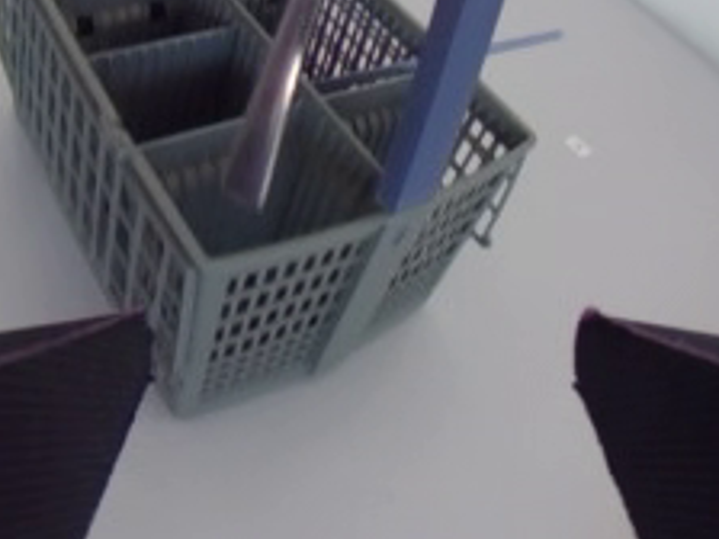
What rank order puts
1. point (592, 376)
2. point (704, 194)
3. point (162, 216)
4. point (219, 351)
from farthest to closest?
point (704, 194) → point (219, 351) → point (162, 216) → point (592, 376)

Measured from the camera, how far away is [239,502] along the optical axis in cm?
28.2

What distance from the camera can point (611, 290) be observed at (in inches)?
16.21

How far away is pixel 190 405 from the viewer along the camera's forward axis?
0.942 feet

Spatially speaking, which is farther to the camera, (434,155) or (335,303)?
(335,303)

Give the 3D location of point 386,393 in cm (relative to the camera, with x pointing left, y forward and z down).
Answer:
(-1.2, 33.2, 5.7)

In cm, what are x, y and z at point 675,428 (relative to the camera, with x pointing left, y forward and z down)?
(-3.6, 7.8, 1.9)

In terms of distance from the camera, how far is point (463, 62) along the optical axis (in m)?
0.207

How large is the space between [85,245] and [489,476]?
20.9 centimetres

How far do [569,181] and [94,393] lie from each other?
1.367ft

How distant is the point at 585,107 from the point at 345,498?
1.172 feet

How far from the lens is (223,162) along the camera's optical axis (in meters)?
0.265

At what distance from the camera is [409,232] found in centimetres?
26.4

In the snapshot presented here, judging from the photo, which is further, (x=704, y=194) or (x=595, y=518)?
(x=704, y=194)

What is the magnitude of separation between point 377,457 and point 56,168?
189mm

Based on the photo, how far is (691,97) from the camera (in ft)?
1.912

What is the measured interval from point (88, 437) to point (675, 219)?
0.459m

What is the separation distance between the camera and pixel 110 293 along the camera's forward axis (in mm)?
311

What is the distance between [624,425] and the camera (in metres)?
0.091

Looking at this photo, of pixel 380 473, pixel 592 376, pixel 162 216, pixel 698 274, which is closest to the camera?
pixel 592 376

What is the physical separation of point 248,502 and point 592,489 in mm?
159

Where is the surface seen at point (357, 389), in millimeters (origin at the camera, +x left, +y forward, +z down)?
(1, 329, 55)

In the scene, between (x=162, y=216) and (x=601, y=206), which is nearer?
(x=162, y=216)
